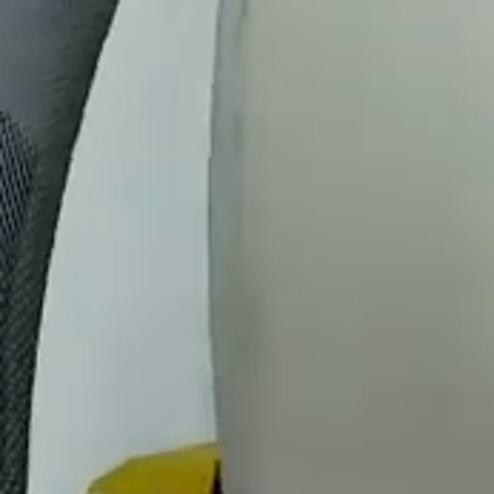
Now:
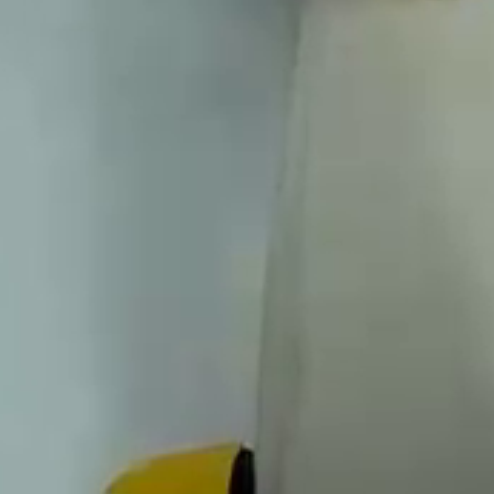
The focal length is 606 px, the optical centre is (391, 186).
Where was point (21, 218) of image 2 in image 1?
out of view
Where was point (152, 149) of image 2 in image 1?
out of view
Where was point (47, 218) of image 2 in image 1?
out of view
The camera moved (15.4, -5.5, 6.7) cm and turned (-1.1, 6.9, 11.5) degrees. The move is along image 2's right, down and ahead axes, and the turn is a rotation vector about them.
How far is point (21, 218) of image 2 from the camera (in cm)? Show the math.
In image 1: out of view, so can't triangulate
Depth by eye ≈ 15.9 cm
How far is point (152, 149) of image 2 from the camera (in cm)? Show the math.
In image 1: out of view, so can't triangulate
Depth by eye ≈ 17.3 cm
